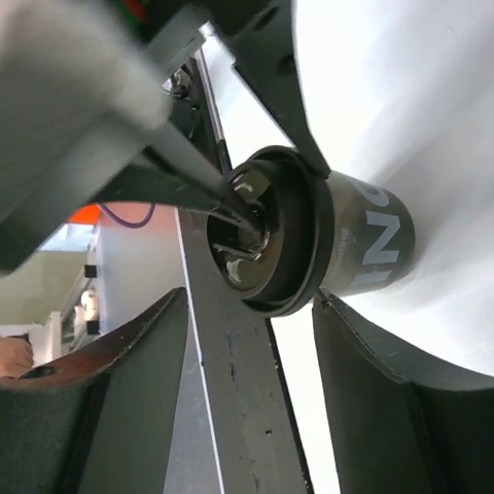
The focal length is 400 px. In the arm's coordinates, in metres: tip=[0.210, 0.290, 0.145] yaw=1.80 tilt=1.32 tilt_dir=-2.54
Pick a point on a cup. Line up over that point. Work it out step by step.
Cup: pixel (351, 242)
Where the gripper would land: (444, 311)
Gap right in the picture ~ -0.007 m
Gap up in the picture ~ 0.031 m
Picture right, in the arm's axes = (cos(yaw), sin(yaw)) = (cos(1.80), sin(1.80)) = (-0.227, 0.974)
Picture up, in the arm's axes = (-sin(yaw), cos(yaw)) = (-0.974, -0.227)
Move = gap right * picture right + gap up * picture up = -0.007 * (-0.227, 0.974) + 0.031 * (-0.974, -0.227) = (-0.029, -0.014) m
New position = tip + move = (0.210, 0.290) + (-0.029, -0.014) = (0.181, 0.276) m
Length of the move = sqrt((-0.029)**2 + (-0.014)**2) = 0.032 m
Lined up before moving (within 0.02 m)? 0.032 >= 0.02, so no
